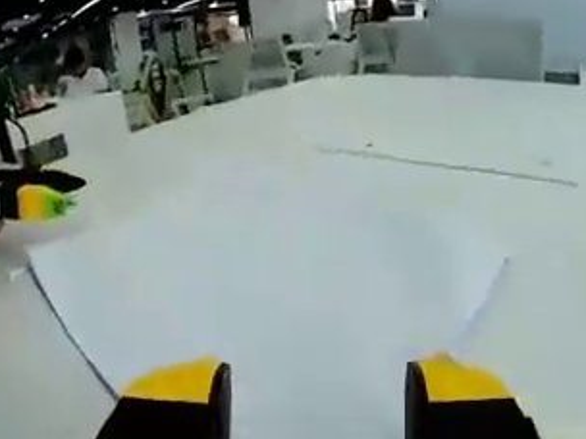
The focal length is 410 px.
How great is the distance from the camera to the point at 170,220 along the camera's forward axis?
0.353 metres

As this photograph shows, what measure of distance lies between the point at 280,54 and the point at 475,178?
338.3 centimetres

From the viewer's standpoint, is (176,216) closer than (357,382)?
No

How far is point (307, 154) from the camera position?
18.49 inches

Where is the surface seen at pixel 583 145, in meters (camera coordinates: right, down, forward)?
(0.334, -0.079, 0.376)

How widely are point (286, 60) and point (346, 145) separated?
10.574ft

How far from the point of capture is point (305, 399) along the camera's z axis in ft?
0.523

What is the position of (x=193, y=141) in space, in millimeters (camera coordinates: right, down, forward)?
(-160, -123, 627)

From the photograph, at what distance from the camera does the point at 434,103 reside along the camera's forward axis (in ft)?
2.110

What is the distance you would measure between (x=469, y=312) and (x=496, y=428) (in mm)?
128

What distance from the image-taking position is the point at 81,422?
0.509ft

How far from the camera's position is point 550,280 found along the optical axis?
0.198m

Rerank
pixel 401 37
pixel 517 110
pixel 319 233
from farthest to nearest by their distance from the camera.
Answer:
pixel 401 37, pixel 517 110, pixel 319 233

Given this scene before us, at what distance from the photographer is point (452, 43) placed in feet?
3.204

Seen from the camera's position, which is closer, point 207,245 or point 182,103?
point 207,245

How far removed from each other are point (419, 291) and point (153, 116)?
106.09 inches

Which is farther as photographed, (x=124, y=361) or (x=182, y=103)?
(x=182, y=103)

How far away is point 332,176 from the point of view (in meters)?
0.397

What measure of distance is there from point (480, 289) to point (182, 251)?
8.17 inches

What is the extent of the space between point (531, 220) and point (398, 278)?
0.394ft

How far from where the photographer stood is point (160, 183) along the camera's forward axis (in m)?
0.452

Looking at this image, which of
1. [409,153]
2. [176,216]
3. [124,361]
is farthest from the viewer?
[409,153]

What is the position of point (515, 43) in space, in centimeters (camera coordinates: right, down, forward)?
(56.2, -43.9, 84.3)
